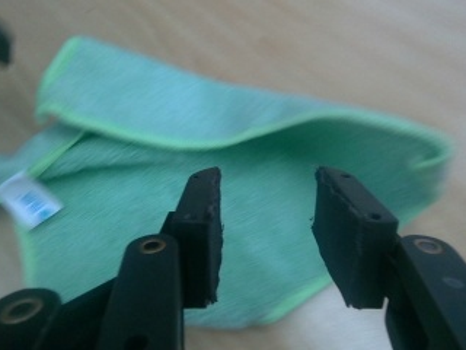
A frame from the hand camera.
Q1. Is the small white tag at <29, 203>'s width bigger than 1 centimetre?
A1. yes

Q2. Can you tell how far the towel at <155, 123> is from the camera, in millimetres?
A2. Looks like 193 millimetres.

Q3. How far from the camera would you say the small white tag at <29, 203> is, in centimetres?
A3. About 18.5 centimetres.

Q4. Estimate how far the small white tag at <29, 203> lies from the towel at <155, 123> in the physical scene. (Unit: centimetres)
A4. Somewhere around 8.7 centimetres.

